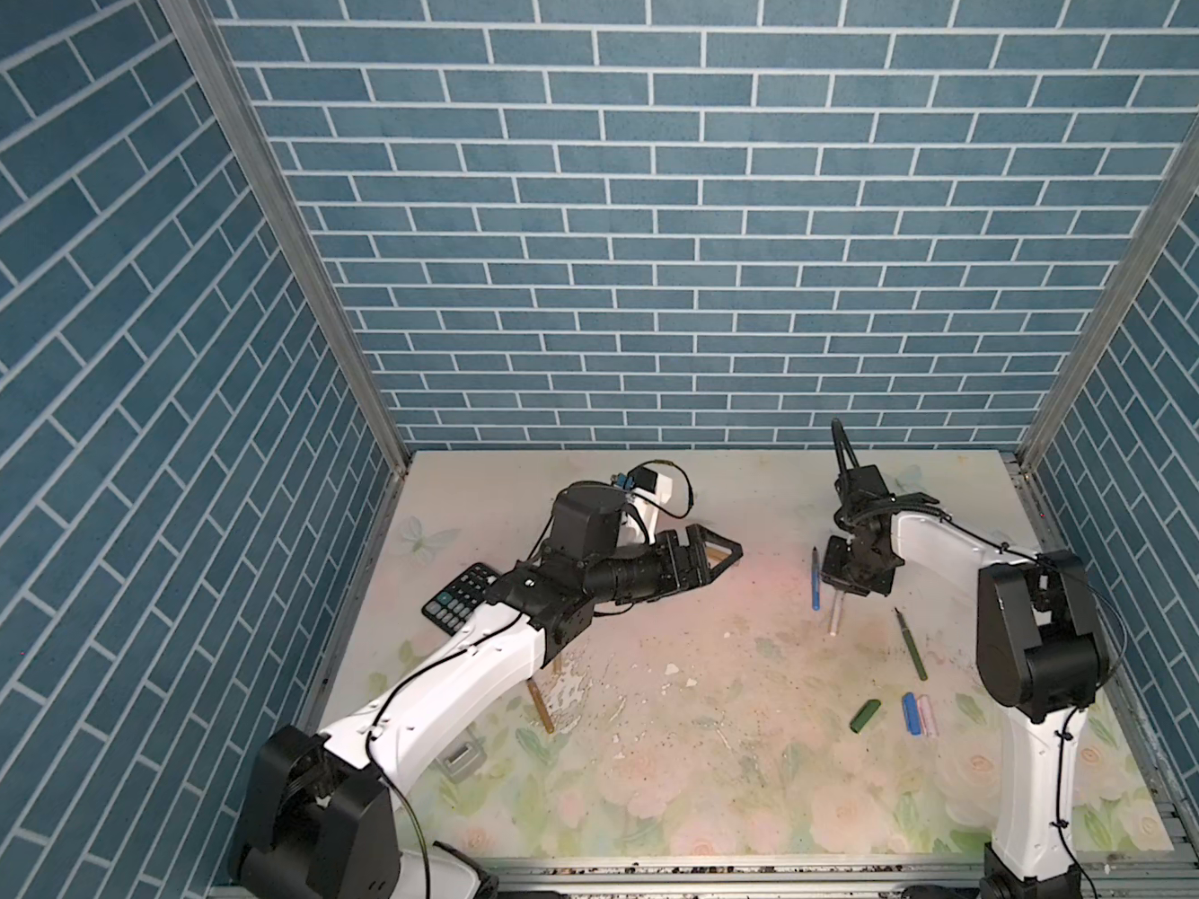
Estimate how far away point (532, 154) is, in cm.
86.0
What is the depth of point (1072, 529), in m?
1.154
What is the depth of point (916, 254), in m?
0.970
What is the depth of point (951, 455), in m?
1.249
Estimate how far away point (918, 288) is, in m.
1.011
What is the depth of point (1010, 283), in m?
1.004
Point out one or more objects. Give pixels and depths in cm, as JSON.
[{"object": "green pen cap", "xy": [872, 707], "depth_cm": 92.3}]
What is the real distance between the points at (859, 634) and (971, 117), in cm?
70.4
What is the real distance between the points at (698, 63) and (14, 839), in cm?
101.0
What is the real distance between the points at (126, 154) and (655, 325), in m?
0.646
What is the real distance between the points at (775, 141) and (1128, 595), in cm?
83.5
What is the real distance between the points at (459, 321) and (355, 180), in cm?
23.2
